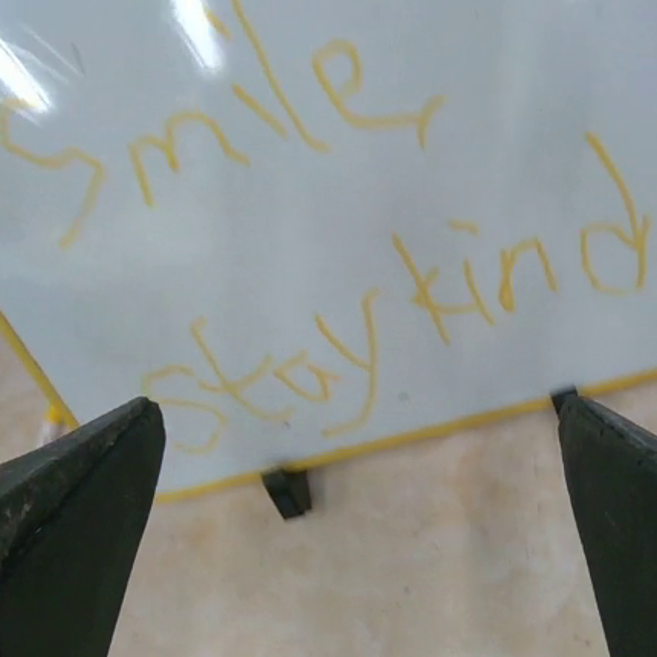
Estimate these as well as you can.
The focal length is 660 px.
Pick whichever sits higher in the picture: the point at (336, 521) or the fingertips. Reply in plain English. In the picture, the fingertips appear higher than the point at (336, 521).
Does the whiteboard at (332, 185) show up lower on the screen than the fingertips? No.
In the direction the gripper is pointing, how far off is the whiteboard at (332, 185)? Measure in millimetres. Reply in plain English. About 143 mm along the axis.
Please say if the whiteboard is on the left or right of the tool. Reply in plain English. Going by the photo, left.
